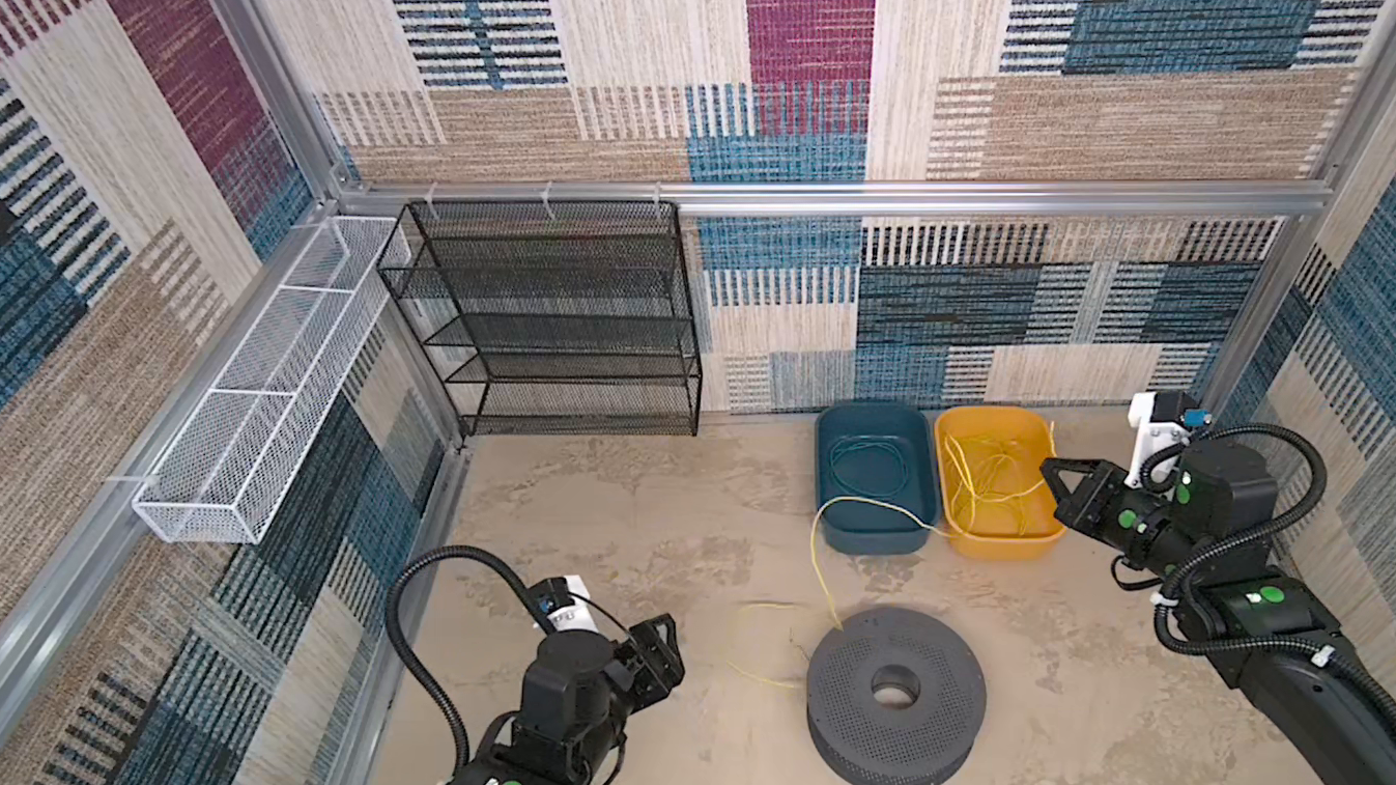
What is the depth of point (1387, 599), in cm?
90.5
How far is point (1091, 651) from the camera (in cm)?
97.7
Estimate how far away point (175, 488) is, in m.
0.672
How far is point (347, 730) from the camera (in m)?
0.964
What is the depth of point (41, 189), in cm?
59.2
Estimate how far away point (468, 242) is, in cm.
102.4
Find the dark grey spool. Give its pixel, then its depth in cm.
(896, 697), 92.6 cm
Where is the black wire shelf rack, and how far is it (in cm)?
(530, 316), 112.2 cm
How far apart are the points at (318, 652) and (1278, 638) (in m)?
0.960
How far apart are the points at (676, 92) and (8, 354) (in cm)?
63.9
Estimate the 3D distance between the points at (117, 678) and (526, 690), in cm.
37.1
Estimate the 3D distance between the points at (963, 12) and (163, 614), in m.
0.968
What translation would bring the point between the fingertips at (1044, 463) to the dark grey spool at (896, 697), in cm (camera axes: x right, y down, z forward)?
-13.0, 27.0, 14.0
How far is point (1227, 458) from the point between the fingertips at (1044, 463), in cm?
20.7
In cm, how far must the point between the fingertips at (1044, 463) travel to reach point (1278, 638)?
29.2
